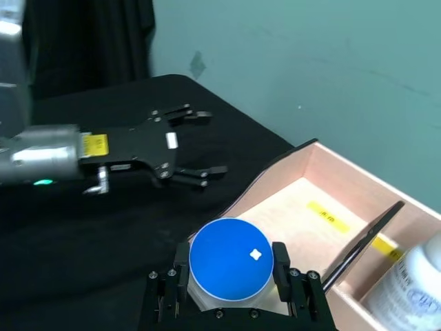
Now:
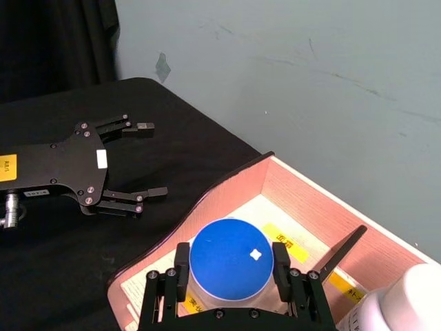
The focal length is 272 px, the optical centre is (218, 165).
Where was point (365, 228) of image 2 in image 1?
[403, 204]
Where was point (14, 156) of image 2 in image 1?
[105, 135]
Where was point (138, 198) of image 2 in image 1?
[203, 174]
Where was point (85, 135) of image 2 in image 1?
[156, 120]
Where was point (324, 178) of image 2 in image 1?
hidden
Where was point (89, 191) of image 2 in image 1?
[164, 166]
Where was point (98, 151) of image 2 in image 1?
[167, 134]
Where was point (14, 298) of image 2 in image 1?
[92, 258]
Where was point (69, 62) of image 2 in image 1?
[108, 60]
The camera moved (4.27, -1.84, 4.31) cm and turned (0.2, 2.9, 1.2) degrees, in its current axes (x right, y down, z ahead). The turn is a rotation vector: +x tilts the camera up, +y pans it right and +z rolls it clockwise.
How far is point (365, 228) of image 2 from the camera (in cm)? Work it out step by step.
Match in image 1: (403, 204)
Lens distortion: small
Corrected for the turn = (403, 204) rotated by (-0.2, -2.9, -1.2) degrees = (384, 200)
Parallax in y = 200 - 228 = -28 px
Pixels from centre = 200 - 165 = 35 px
Depth = (focal length * move down - pixels from centre * move ahead) / parallax = (272 * (-1.84) - 35 * 4.31) / (-28) = (-500.48 - 150.85) / (-28) = -651.33 / (-28) = 23.3 cm
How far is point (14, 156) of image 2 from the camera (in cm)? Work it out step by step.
Match in image 1: (105, 135)
Lens distortion: small
Corrected for the turn = (105, 135) rotated by (-0.2, -2.9, -1.2) degrees = (88, 138)
Parallax in x = 88 - 14 = 74 px
Pixels from centre = 88 - 218 = -130 px
Depth = (focal length * move right - pixels from centre * move ahead) / parallax = (272 * 4.27 - (-130) * 4.31) / 74 = (1161.44 - (-560.3)) / 74 = 1721.74 / 74 = 23.3 cm
